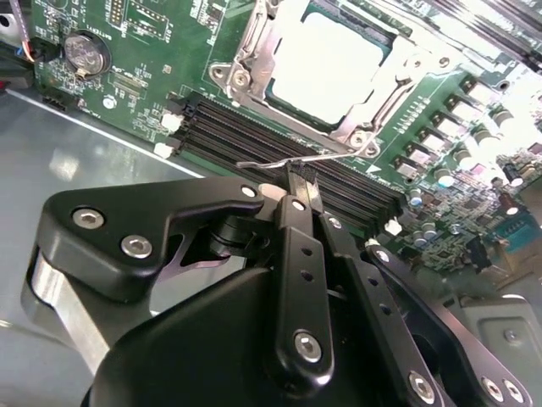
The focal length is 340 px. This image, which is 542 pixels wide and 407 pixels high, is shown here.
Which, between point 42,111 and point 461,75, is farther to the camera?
point 42,111

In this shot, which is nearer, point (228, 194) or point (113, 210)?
point (113, 210)

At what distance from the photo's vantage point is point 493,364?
90 mm

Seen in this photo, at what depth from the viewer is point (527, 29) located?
5.53 inches

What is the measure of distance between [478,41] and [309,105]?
0.079 m

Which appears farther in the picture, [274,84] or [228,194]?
[274,84]

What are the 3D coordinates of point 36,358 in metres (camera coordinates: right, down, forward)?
(-0.082, 0.055, 0.117)

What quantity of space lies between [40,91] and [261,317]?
0.200m

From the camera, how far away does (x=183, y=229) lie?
0.312ft

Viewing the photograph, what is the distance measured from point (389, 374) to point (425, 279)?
0.207 meters

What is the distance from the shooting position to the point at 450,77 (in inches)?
6.26

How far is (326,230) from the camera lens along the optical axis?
0.122m

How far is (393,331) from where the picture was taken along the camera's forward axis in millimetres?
79

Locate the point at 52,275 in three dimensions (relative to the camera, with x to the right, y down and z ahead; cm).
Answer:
(-4.7, 1.6, 7.2)

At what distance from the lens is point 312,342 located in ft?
0.216

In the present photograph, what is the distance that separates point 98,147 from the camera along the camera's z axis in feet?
0.639

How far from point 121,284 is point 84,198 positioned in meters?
0.024

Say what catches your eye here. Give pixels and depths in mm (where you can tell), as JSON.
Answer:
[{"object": "thin silvery wire locking lever", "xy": [271, 165]}, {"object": "flat silvery square cpu", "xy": [326, 64], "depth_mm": 156}]
